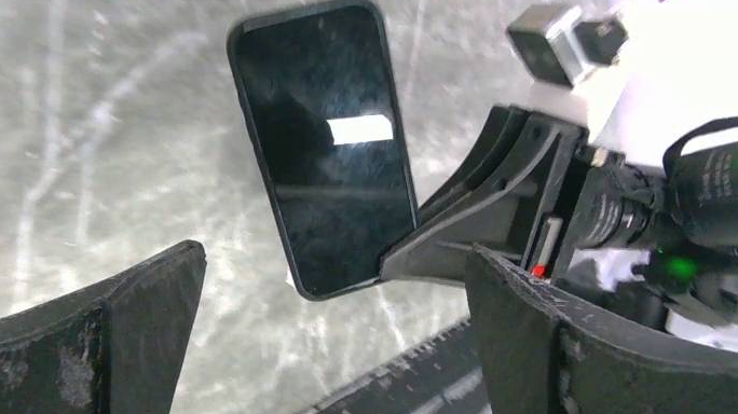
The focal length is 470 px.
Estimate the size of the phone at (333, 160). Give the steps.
Physical size ≈ 14.6 cm
Endpoints: (298, 7), (363, 287)
Size in pixels = sqrt((363 - 298)^2 + (287 - 7)^2) = 287 px
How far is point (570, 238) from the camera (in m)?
0.251
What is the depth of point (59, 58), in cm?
28.2
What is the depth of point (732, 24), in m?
0.626
